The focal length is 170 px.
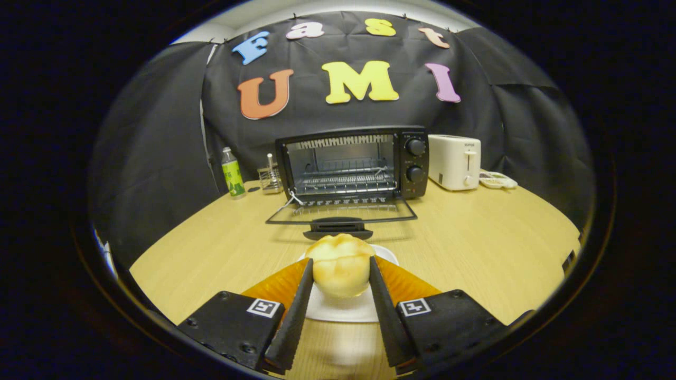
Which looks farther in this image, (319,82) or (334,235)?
(319,82)

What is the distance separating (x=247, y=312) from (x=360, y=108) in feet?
2.67

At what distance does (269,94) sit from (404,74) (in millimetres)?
692

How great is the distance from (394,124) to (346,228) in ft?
2.09

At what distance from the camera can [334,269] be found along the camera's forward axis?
4.82 inches

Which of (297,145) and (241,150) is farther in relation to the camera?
(241,150)

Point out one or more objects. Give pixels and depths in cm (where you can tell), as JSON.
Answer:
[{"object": "black toaster oven", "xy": [353, 163], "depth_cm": 56.4}, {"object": "small white plate", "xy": [338, 310], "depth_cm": 14.5}, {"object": "pale yellow bun", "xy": [340, 267], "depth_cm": 12.2}, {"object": "white pop-up toaster", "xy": [454, 161], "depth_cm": 37.2}, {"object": "small white tray", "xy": [497, 181]}, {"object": "wooden table", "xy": [475, 253], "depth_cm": 19.5}]

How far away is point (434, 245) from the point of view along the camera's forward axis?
24.0 centimetres

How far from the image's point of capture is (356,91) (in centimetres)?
65.4

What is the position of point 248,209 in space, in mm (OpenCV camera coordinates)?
(-276, 41, 458)

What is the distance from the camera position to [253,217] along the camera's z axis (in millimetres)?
406

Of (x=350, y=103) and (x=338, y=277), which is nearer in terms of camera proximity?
(x=338, y=277)

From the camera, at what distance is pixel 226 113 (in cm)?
65.6

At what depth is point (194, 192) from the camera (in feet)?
2.10

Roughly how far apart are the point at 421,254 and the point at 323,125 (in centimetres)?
68.8

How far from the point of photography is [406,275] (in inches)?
4.03

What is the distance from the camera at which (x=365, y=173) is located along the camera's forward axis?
0.50 metres

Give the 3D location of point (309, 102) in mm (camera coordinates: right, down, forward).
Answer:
(-147, -496, 672)
